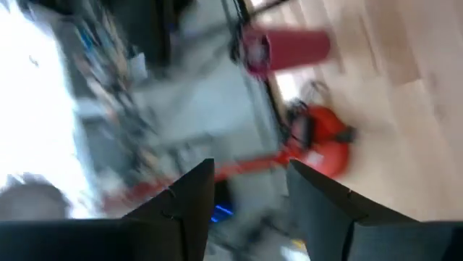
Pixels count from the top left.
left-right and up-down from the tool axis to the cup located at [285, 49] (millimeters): 60 to the right, 53 up
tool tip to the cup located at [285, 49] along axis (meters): 0.244
